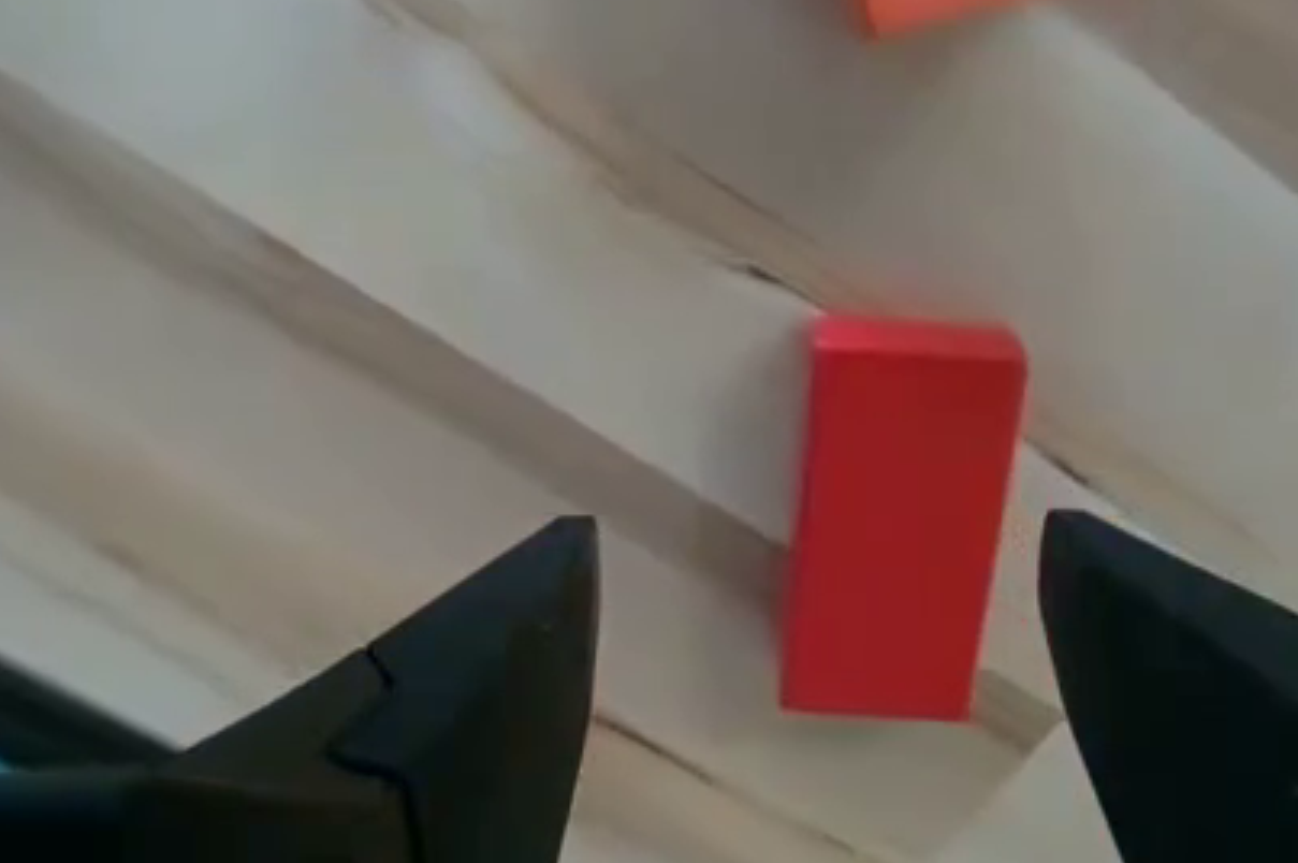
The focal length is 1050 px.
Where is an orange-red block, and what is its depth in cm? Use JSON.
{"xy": [916, 378], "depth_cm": 14.5}
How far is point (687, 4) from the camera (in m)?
0.143
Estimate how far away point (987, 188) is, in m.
0.150
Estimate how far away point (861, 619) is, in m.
0.158
